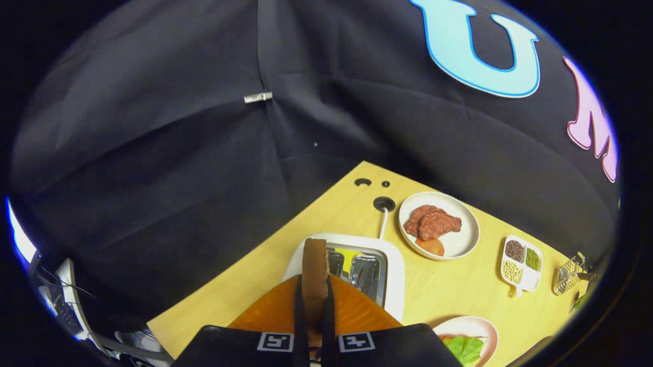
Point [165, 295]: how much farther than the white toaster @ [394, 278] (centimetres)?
37.5

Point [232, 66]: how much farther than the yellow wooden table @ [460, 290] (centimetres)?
21.7

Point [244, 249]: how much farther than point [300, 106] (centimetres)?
15.2

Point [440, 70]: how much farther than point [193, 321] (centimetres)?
12.4

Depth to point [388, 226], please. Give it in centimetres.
45.1

